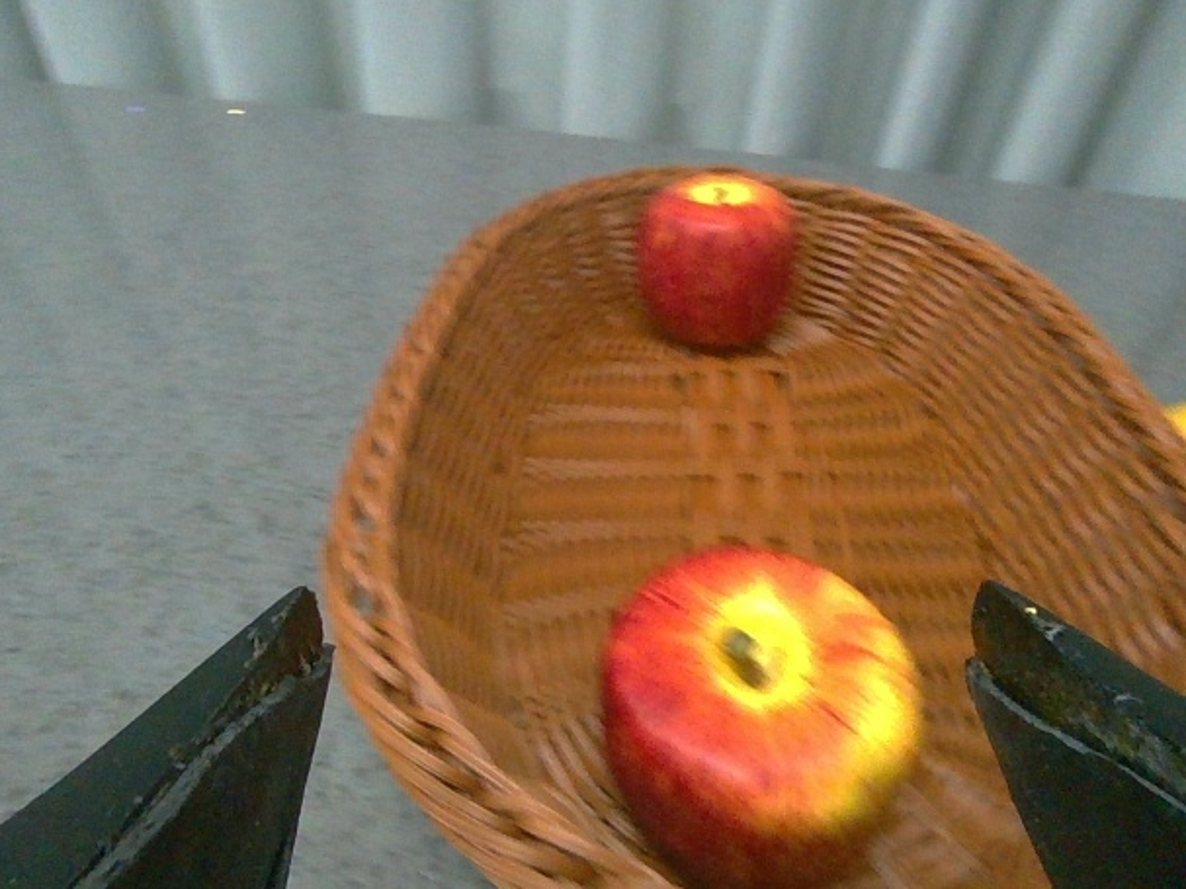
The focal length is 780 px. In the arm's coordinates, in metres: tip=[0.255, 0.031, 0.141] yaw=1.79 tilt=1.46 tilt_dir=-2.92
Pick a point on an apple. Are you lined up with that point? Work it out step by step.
Apple: at (762, 692)
Where the gripper would land, going straight down: (592, 836)
Error right in the picture ≈ 0.034 m
Error up in the picture ≈ 0.025 m
Picture right, in the arm's axes = (cos(yaw), sin(yaw)) = (cos(1.79), sin(1.79)) = (-0.217, 0.976)
Picture up, in the arm's axes = (-sin(yaw), cos(yaw)) = (-0.976, -0.217)
Move = error right × picture right + error up × picture up = 0.034 × (-0.217, 0.976) + 0.025 × (-0.976, -0.217) = (-0.032, 0.028) m
Goal = tip + move = (0.255, 0.031) + (-0.032, 0.028) = (0.223, 0.059) m
Distance to move = √((-0.032)² + 0.028²) = 0.043 m
Lined up (within 0.02 m)? 0.043 ≥ 0.02, so no
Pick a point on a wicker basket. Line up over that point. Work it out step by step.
Wicker basket: at (936, 430)
Where the gripper would land, going straight down: (592, 836)
Error right in the picture ≈ 0.147 m
Error up in the picture ≈ 0.183 m
Picture right, in the arm's axes = (cos(yaw), sin(yaw)) = (cos(1.79), sin(1.79)) = (-0.217, 0.976)
Picture up, in the arm's axes = (-sin(yaw), cos(yaw)) = (-0.976, -0.217)
Move = error right × picture right + error up × picture up = 0.147 × (-0.217, 0.976) + 0.183 × (-0.976, -0.217) = (-0.211, 0.104) m
Goal = tip + move = (0.255, 0.031) + (-0.211, 0.104) = (0.044, 0.135) m
Distance to move = √((-0.211)² + 0.104²) = 0.235 m
Lined up to begin with (within 0.02 m)? 0.235 ≥ 0.02, so no
